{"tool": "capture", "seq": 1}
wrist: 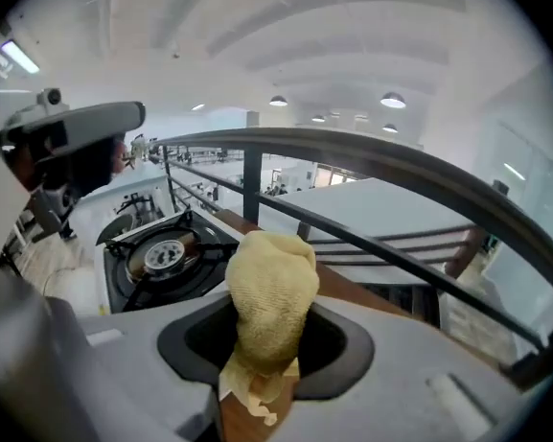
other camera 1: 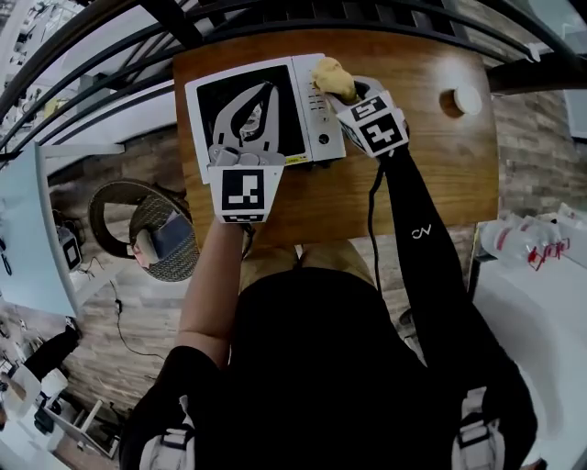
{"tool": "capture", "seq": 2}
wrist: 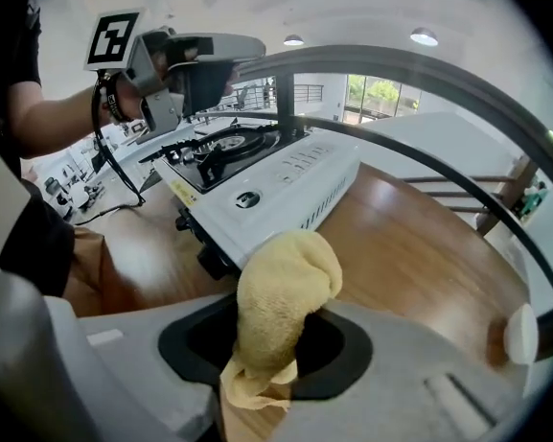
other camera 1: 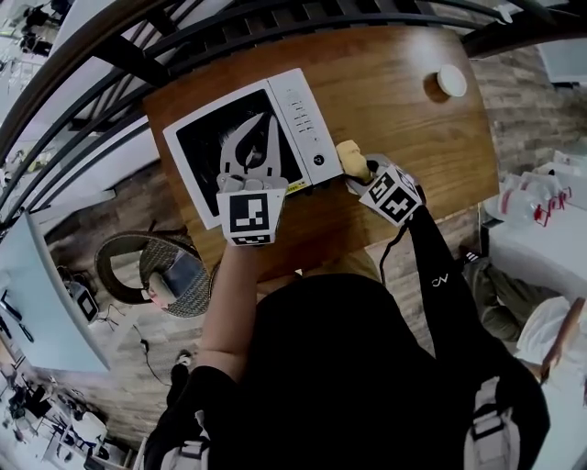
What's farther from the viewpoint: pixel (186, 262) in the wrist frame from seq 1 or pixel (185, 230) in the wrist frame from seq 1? pixel (185, 230) in the wrist frame from seq 1
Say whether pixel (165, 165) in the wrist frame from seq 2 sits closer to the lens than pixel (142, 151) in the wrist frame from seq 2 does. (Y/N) Y
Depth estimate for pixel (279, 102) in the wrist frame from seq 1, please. approx. 341.3 centimeters
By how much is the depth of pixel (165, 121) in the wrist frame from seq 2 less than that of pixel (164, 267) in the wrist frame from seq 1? 5.8 centimeters
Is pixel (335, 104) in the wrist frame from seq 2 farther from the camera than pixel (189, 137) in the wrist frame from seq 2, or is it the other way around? pixel (335, 104) in the wrist frame from seq 2
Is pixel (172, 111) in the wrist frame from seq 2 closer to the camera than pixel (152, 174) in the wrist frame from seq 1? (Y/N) Y
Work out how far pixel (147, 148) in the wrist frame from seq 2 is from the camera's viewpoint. approx. 70.9 centimeters
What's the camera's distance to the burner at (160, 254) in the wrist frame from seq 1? approx. 19.8 centimeters
